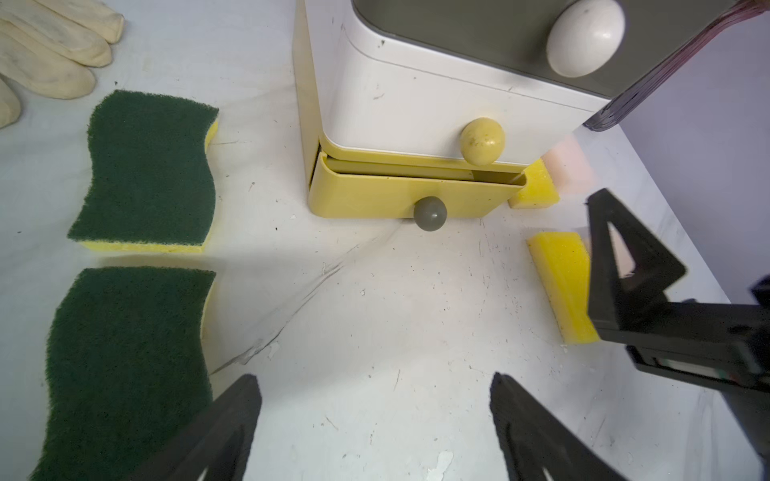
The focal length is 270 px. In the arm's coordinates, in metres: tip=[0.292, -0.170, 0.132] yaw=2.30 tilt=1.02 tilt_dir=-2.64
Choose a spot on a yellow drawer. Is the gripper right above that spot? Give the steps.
Yellow drawer: pixel (357, 196)
Going straight down, the gripper lands at: (320, 393)
Gap right in the image: about 0.006 m
Gap up in the image: about 0.125 m
Image right, in the arm's axes = (cos(yaw), sin(yaw)) = (cos(2.30), sin(2.30)) = (-0.666, 0.746)
Image up, in the arm's axes = (-sin(yaw), cos(yaw)) = (-0.746, -0.666)
Move = gap right * image right + gap up * image up = 0.006 * (-0.666, 0.746) + 0.125 * (-0.746, -0.666) = (-0.097, -0.079) m
New position = tip + move = (0.292, -0.170) + (-0.097, -0.079) = (0.195, -0.249) m
Distance to move = sqrt((-0.097)^2 + (-0.079)^2) = 0.125 m
Lined up (within 0.02 m)? 0.125 >= 0.02, so no
